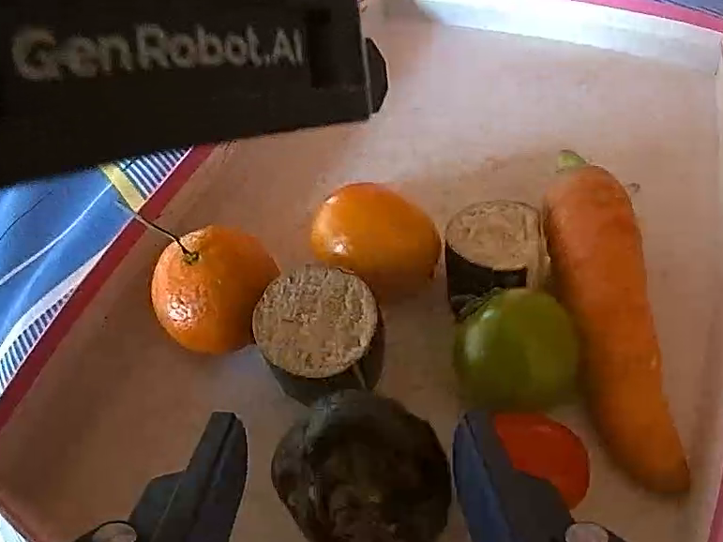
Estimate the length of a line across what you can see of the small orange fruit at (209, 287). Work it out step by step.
Physical size ≈ 3.8 cm
Edges: (185, 348), (233, 228)
Size in pixels = √((233 − 185)² + (348 − 228)²) = 129 px
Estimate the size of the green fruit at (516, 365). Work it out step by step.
Physical size ≈ 2.9 cm
Edges: (516, 289), (516, 409)
Size in pixels = 409 − 289 = 120 px
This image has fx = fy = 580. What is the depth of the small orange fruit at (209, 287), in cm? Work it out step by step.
Depth = focal length × physical size ÷ size in pixels = 580 × 3.8 ÷ 129 = 17.1 cm
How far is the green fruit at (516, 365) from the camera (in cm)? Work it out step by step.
Depth = focal length × physical size ÷ size in pixels = 580 × 2.9 ÷ 120 = 14.0 cm
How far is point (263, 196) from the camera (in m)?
0.216
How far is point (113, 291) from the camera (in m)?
0.179
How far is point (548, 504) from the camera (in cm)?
8.2
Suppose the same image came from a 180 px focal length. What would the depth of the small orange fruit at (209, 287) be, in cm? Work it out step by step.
Depth = focal length × physical size ÷ size in pixels = 180 × 3.8 ÷ 129 = 5.3 cm
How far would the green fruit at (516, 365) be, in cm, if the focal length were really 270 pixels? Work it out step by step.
Depth = focal length × physical size ÷ size in pixels = 270 × 2.9 ÷ 120 = 6.5 cm
